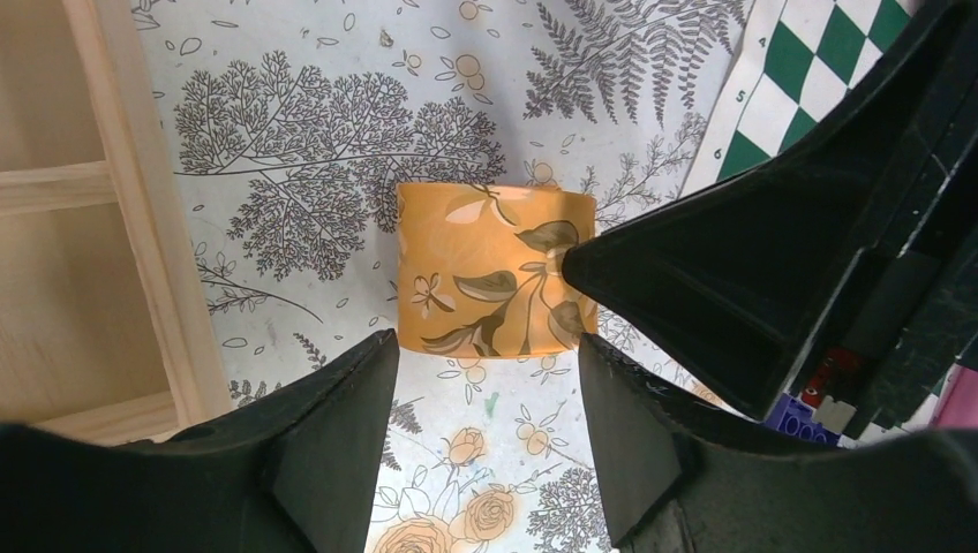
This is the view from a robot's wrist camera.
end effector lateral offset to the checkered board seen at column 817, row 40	Right 8.1 in.
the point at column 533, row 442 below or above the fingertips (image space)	Below.
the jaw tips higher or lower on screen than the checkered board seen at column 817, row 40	Lower.
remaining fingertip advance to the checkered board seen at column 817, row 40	9.1 in.
